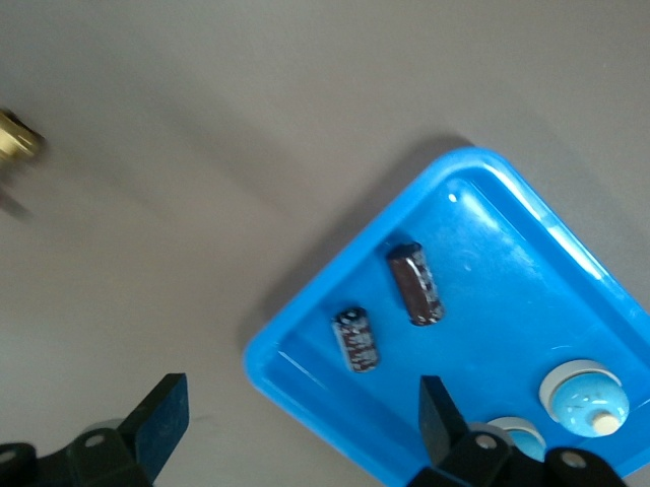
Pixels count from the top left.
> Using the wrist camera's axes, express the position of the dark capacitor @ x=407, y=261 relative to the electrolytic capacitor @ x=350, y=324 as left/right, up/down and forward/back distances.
Right: 4.0cm, up: 5.0cm, back: 1.9cm
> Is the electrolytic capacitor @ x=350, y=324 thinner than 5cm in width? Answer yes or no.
Yes
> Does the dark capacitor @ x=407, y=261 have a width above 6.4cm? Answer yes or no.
No
